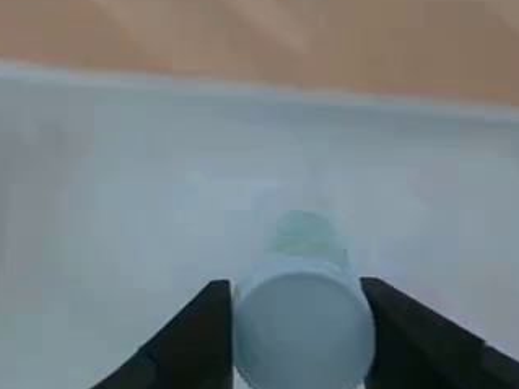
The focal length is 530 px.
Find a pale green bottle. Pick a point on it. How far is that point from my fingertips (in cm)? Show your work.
Where the fingertips would meet: pixel (299, 307), depth ≈ 10.9 cm
Pale green bottle: pixel (298, 319), depth ≈ 9.1 cm
Forward = object depth - fingertip depth = 9.1 - 10.9 = -1.8 cm
Right of the fingertips ≈ -0.2 cm
Down from the fingertips ≈ -0.1 cm
Total distance = √(forward² + right² + down²) = √((-1.8)² + (-0.2)² + (-0.1)²) = 1.8 cm
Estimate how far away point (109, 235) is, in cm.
20.3
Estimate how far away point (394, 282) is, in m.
0.189
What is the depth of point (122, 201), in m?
0.202
